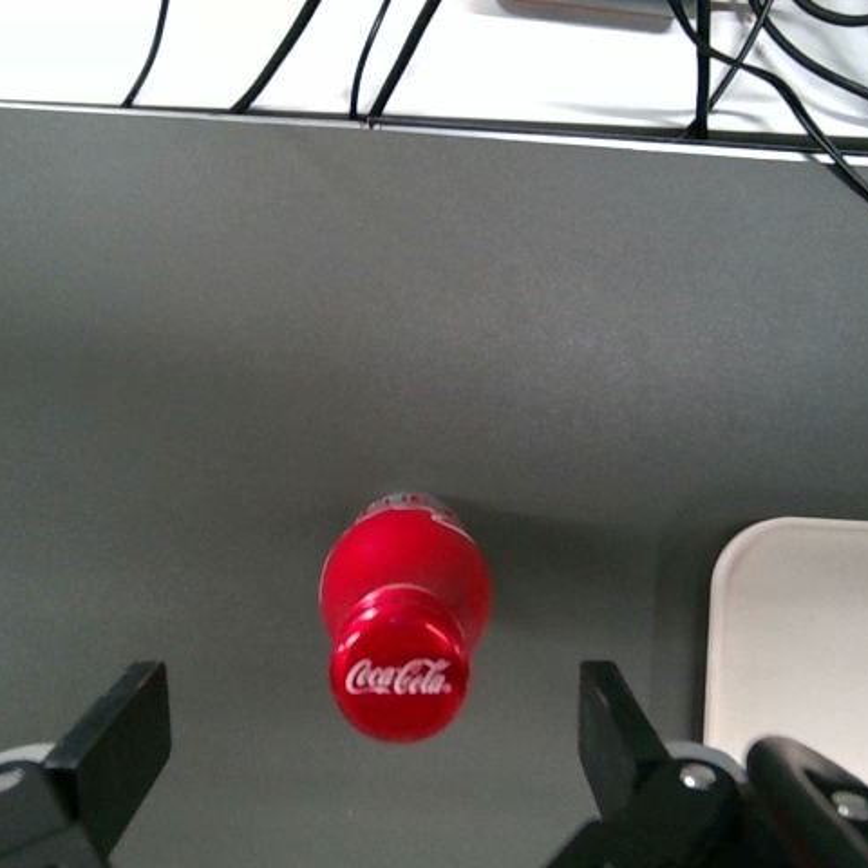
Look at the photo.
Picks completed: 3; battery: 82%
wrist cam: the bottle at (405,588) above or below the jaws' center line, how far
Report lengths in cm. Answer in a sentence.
Looking through the wrist camera, the vertical separation between the gripper's forward line and the bottle at (405,588) is 2.1 centimetres up.
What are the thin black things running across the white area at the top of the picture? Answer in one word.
Cables
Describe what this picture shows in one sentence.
A red Coca-Cola bottle stands on a dark grey surface between two black gripper fingers, with a pale tray to the right and black cables along the top.
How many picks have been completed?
3 picks
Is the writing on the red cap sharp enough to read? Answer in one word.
Yes
